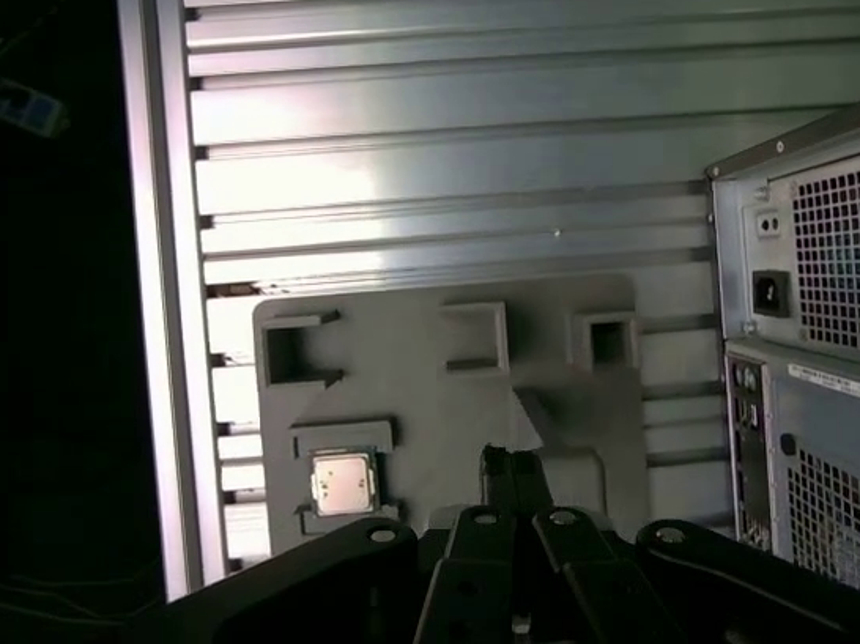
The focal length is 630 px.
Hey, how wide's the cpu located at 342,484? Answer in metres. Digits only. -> 0.03
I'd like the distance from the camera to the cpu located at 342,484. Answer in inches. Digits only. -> 13
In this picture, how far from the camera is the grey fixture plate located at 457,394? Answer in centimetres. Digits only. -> 36
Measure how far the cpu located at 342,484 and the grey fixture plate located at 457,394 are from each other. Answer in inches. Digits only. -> 3
